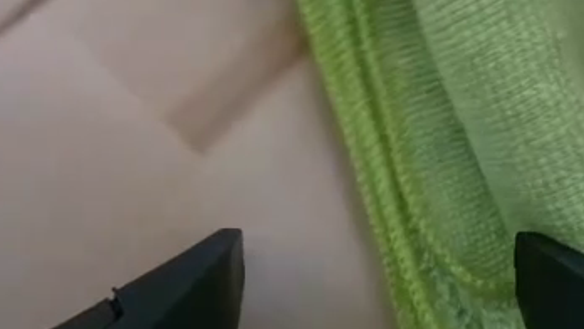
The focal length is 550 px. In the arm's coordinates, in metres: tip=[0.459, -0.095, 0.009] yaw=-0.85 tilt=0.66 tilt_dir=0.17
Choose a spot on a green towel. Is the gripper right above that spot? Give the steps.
Green towel: at (514, 135)
Spot straight below the gripper: (380, 254)
Error right in the picture ≈ 0.017 m
Error up in the picture ≈ 0.021 m
Picture right, in the arm's axes = (cos(yaw), sin(yaw)) = (cos(-0.85), sin(-0.85)) = (0.660, -0.751)
Picture up, in the arm's axes = (-sin(yaw), cos(yaw)) = (0.751, 0.660)
Move = error right × picture right + error up × picture up = 0.017 × (0.660, -0.751) + 0.021 × (0.751, 0.660) = (0.027, 0.001) m
Target = tip + move = (0.459, -0.095) + (0.027, 0.001) = (0.486, -0.094) m
Length of the move = √(0.027² + 0.001²) = 0.027 m
Lined up (within 0.02 m)? 0.027 ≥ 0.02, so no
